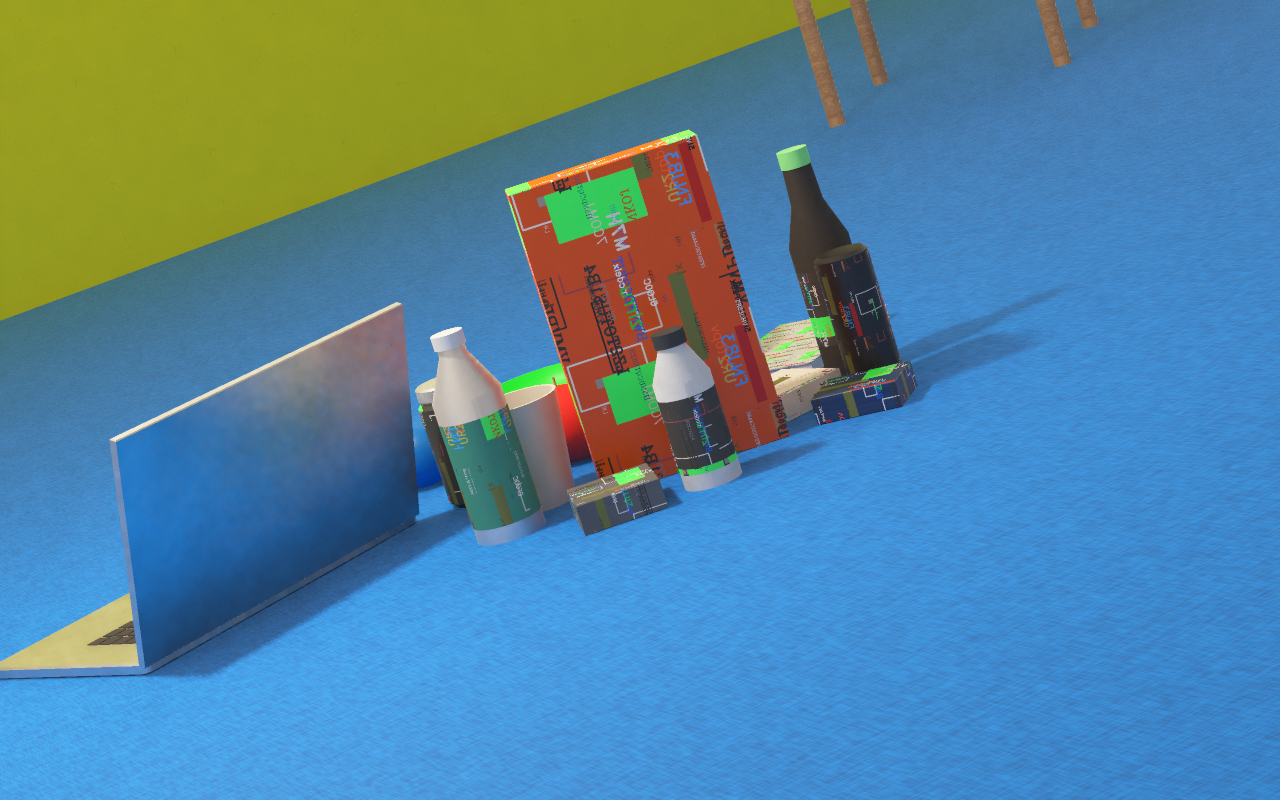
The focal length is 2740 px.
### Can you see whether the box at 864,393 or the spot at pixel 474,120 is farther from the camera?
The spot at pixel 474,120.

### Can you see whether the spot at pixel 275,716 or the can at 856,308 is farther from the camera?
The can at 856,308.

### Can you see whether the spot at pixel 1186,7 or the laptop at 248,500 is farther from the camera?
The spot at pixel 1186,7.

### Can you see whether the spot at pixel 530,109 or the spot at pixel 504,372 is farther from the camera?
The spot at pixel 530,109.

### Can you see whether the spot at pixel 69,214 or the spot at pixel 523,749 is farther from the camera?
The spot at pixel 69,214.

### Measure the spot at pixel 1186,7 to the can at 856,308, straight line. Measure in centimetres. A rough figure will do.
218 centimeters.

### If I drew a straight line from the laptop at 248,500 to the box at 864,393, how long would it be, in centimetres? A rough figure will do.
57 centimeters.

